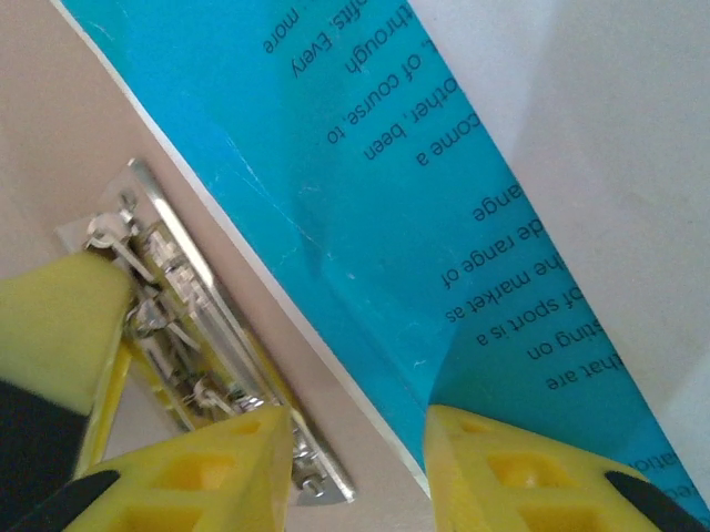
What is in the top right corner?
A plain white sheet

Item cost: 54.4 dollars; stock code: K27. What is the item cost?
The item cost is 54.4 dollars.

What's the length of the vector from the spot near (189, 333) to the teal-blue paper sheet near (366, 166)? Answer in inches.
2.6in

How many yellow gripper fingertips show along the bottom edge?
Two

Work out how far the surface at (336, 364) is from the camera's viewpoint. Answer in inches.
3.8in

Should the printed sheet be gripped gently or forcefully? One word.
Gently

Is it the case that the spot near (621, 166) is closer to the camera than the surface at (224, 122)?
yes

